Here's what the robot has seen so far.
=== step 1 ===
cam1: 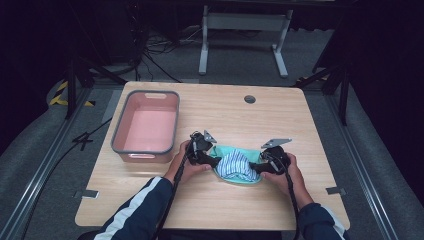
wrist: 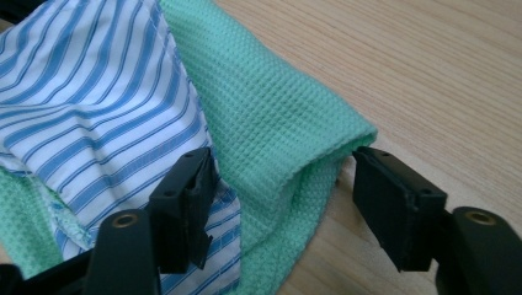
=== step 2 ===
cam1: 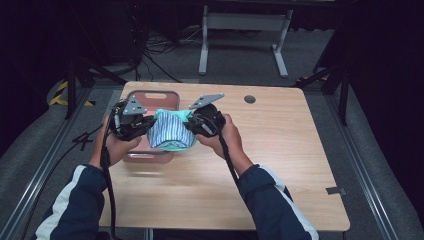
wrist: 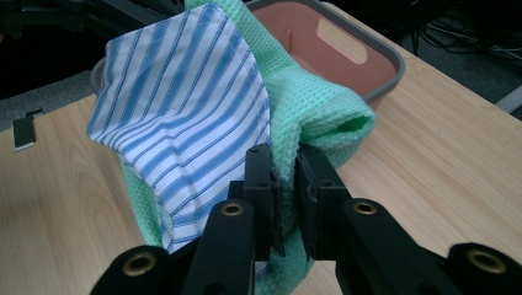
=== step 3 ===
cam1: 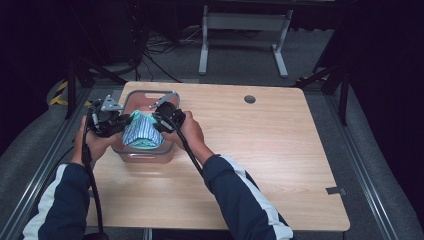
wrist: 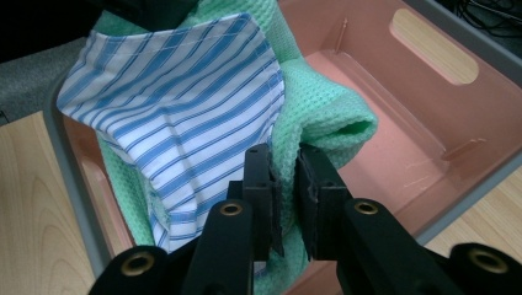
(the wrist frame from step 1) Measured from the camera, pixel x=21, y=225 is 3 in away.
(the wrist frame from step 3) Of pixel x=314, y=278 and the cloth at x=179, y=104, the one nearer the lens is the cloth at x=179, y=104.
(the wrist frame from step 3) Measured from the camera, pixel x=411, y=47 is 9 in away.
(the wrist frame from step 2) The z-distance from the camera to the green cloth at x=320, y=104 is 4 in.
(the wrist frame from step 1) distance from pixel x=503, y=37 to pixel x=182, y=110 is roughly 6 in
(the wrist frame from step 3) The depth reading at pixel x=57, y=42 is 47 in.
